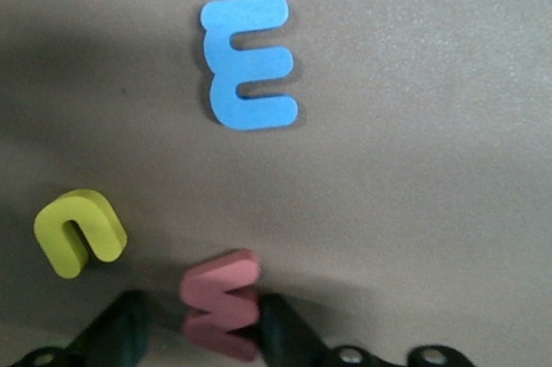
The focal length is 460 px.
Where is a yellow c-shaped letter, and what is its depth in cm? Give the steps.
Location: (56, 231)
Endpoints: (45, 252), (115, 212)
Span in the image = √((115 − 45)² + (252 − 212)²) = 81 px
Physical span ≈ 2.5 cm
Depth = focal length × physical span / span in the image = 460 × 2.5 / 81 = 14.2 cm
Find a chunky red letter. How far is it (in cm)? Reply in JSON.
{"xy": [220, 304], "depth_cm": 14.3}
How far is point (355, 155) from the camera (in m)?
0.139
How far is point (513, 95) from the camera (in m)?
0.133
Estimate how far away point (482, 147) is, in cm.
13.6
